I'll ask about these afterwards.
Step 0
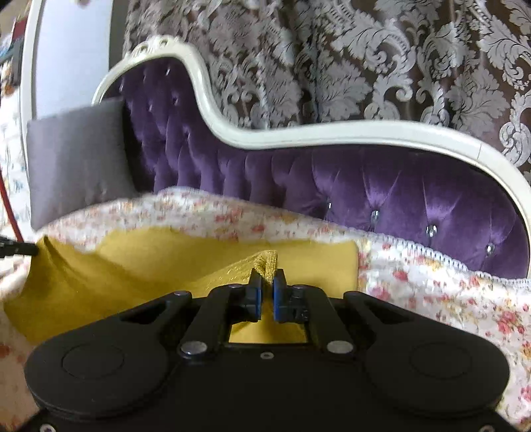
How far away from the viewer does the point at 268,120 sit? 534 mm
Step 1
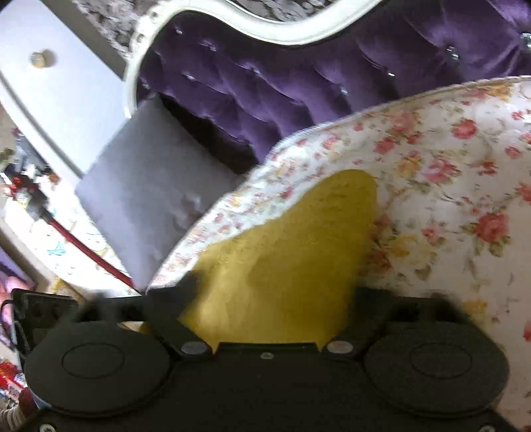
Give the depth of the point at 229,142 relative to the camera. 515 mm
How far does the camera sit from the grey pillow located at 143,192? 466 mm
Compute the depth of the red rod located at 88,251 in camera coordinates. 641 mm
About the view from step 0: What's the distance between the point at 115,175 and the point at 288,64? 535 mm
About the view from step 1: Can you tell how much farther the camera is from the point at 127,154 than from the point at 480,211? 350 mm
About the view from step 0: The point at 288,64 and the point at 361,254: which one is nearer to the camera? the point at 361,254
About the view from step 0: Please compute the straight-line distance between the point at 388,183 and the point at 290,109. 256 mm
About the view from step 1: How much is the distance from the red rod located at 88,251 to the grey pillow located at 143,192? 398 mm
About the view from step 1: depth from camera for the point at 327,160 311 mm
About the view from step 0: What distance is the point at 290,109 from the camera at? 470 mm
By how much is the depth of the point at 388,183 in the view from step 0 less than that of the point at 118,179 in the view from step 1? 130 mm
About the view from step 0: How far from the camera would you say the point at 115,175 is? 598 mm
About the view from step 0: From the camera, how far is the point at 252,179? 526 mm
